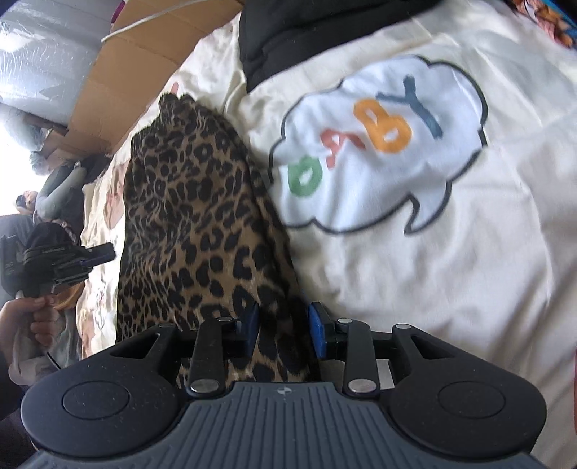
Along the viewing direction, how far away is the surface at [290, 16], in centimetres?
18.4
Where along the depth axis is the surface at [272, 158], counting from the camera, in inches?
8.2
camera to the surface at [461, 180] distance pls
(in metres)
0.120
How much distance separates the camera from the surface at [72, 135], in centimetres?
67.5
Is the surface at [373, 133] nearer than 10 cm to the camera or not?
no
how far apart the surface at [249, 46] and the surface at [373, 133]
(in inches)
7.5
